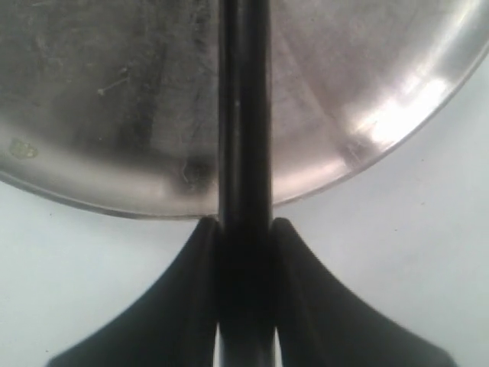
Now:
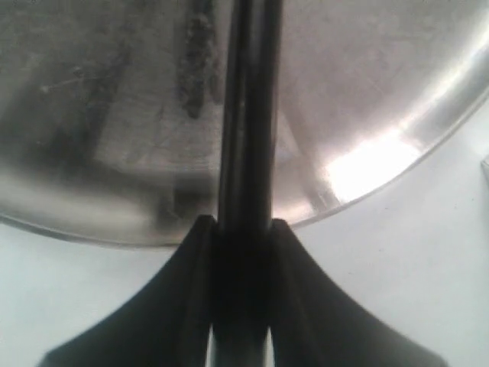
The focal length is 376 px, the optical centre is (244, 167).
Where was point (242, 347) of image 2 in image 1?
moved
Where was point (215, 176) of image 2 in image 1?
hidden
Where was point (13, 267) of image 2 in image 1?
[86, 250]
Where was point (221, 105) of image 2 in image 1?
hidden
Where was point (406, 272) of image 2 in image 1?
[447, 228]
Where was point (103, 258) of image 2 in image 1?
[161, 236]
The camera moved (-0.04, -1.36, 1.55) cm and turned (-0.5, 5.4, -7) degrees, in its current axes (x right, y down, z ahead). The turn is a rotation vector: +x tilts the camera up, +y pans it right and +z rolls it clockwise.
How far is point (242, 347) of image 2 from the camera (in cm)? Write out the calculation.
Same point in image 1: it moved, so can't triangulate
Depth ≈ 10.7 cm
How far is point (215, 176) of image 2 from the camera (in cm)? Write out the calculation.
Same point in image 1: hidden, so can't triangulate
Depth ≈ 15.0 cm
